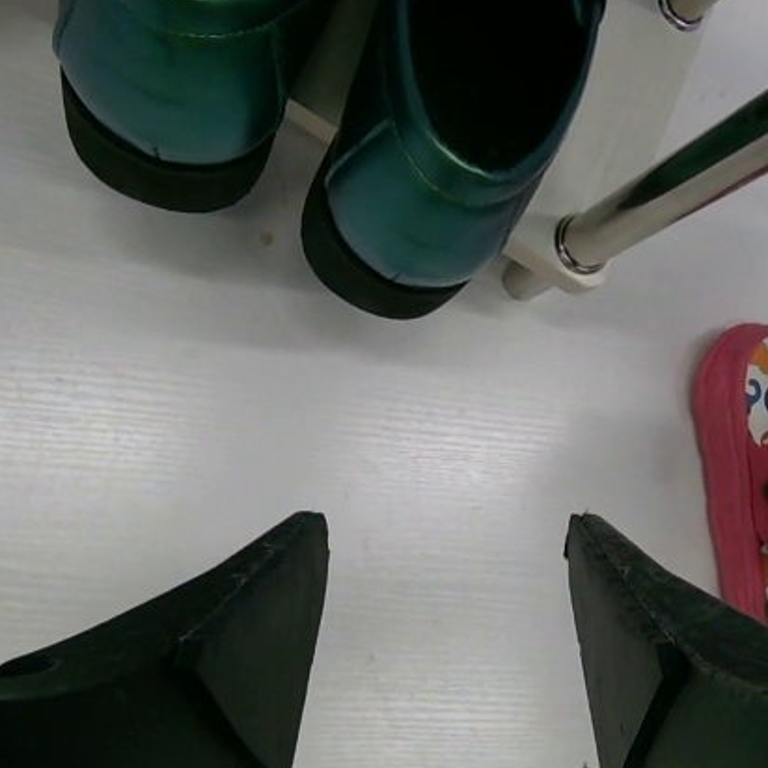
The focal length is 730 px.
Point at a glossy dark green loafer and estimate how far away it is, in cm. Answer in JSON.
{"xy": [472, 77], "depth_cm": 24.4}
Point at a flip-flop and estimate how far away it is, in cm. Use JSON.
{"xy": [761, 418], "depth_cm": 43.0}
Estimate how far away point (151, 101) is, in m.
0.215
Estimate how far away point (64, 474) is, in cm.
31.5
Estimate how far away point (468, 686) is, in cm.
38.2
